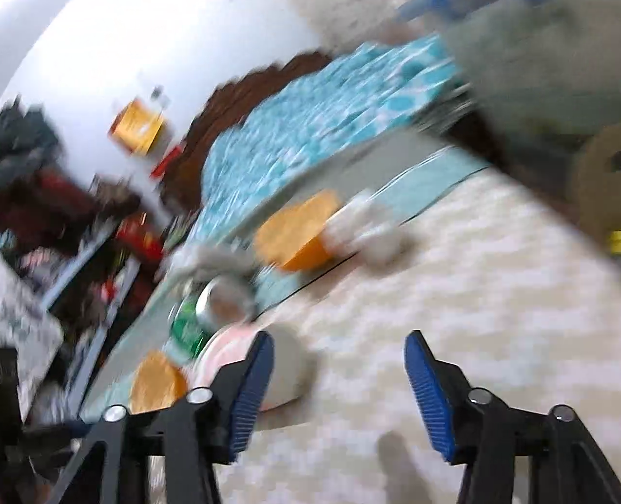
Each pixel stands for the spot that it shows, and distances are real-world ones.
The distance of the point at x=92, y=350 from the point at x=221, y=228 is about 48 inches.
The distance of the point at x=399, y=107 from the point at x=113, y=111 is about 97 inches.
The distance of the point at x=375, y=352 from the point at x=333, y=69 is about 83 inches.
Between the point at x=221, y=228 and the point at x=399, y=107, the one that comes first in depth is the point at x=399, y=107.
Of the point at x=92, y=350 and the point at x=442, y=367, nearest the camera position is the point at x=442, y=367.
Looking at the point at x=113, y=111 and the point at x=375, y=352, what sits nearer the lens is the point at x=375, y=352.
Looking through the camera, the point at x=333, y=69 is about 71 inches away.
